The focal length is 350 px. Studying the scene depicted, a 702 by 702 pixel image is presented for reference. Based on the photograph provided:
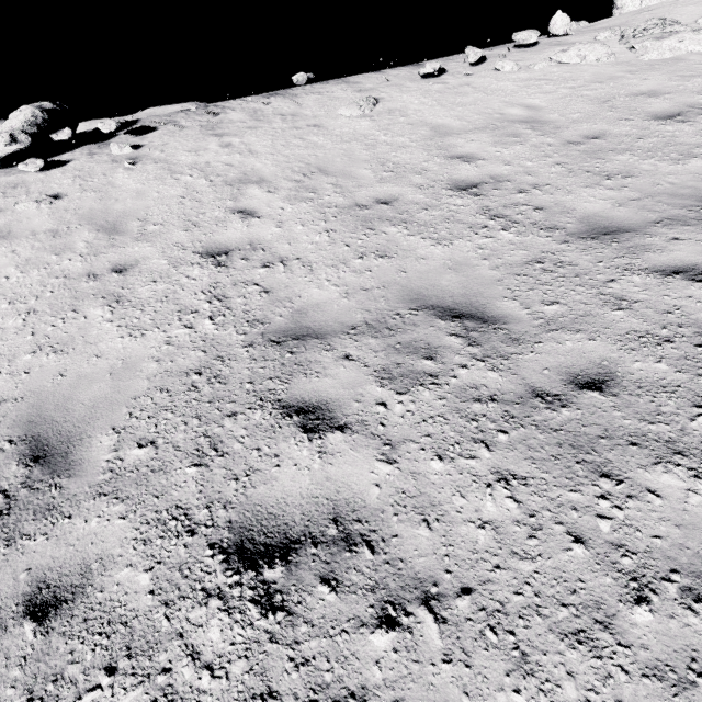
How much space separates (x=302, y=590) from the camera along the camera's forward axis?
2.05m

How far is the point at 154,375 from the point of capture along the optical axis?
367 cm

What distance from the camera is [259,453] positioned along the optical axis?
9.11ft

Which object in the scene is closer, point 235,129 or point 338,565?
point 338,565

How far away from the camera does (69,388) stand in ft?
12.1

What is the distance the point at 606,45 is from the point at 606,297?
926 cm

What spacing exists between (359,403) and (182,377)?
1.88 metres

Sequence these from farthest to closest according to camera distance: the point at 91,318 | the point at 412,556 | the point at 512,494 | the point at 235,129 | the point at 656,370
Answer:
the point at 235,129
the point at 91,318
the point at 656,370
the point at 512,494
the point at 412,556

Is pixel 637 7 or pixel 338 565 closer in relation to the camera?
pixel 338 565

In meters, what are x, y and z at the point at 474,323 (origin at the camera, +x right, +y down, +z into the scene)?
(1.27, -0.29, 3.61)

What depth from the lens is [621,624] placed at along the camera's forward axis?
1.75 m

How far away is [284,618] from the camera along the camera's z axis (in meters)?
1.96

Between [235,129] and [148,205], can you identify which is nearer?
[148,205]

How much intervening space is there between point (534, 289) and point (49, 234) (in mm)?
7404

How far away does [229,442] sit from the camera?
2893 mm

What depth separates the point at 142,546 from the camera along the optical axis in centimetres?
237

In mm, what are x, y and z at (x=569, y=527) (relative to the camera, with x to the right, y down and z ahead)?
(1307, 1051, 2096)

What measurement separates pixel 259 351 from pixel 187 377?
76 centimetres

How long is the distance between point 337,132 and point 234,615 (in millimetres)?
8894

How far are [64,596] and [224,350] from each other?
7.49 feet

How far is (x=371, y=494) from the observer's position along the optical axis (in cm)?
241

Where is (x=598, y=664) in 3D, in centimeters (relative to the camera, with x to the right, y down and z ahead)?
(117, 148, 166)

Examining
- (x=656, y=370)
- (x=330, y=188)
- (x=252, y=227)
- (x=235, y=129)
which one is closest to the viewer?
(x=656, y=370)
